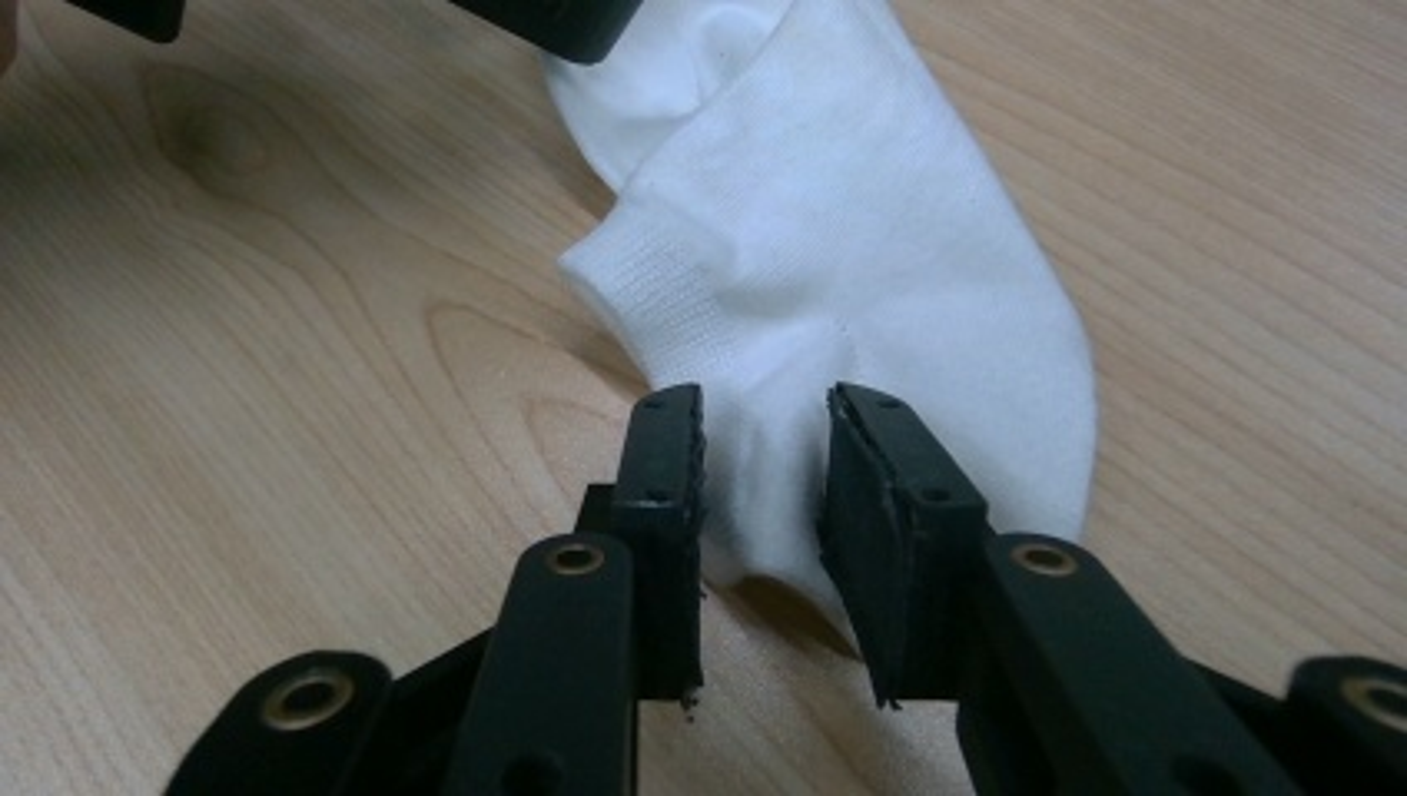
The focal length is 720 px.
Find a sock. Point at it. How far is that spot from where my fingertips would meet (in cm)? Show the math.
Where the fingertips would meet: pixel (759, 439), depth ~ 11.2 cm
Sock: pixel (808, 257), depth ~ 10.4 cm
Forward = object depth - fingertip depth = 10.4 - 11.2 = -0.8 cm
Right of the fingertips ~ 0.6 cm
Down from the fingertips ~ -2.7 cm
Distance = sqrt(forward**2 + right**2 + down**2) = sqrt((-0.8)**2 + 0.6**2 + (-2.7)**2) = 2.9 cm
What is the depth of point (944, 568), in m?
0.071
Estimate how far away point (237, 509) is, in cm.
11.6
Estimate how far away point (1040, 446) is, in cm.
9.3
